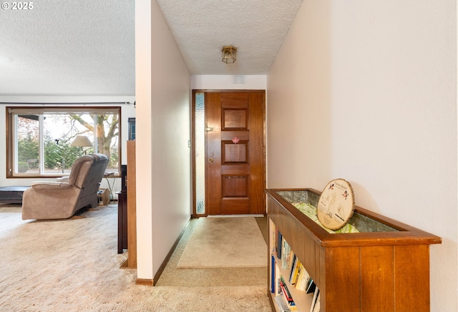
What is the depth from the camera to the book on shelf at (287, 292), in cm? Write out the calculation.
Opposite edges: (280, 278), (295, 311)
Actual size across the view ≈ 20.2 cm
Size in the image = √((295 - 280)² + (311 - 278)²) = 36 px
Focal length ≈ 200 px
Depth = focal length × actual size / size in the image = 200 × 20.2 / 36 = 112.2 cm
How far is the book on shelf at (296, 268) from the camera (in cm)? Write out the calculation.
Opposite edges: (297, 258), (292, 284)
Actual size across the view ≈ 12.9 cm
Size in the image = √((297 - 292)² + (284 - 258)²) = 26 px
Depth = focal length × actual size / size in the image = 200 × 12.9 / 26 = 99.2 cm
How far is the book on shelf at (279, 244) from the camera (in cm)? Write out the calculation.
Opposite edges: (279, 231), (278, 258)
Actual size across the view ≈ 16.3 cm
Size in the image = √((279 - 278)² + (258 - 231)²) = 27 px
Depth = focal length × actual size / size in the image = 200 × 16.3 / 27 = 120.7 cm
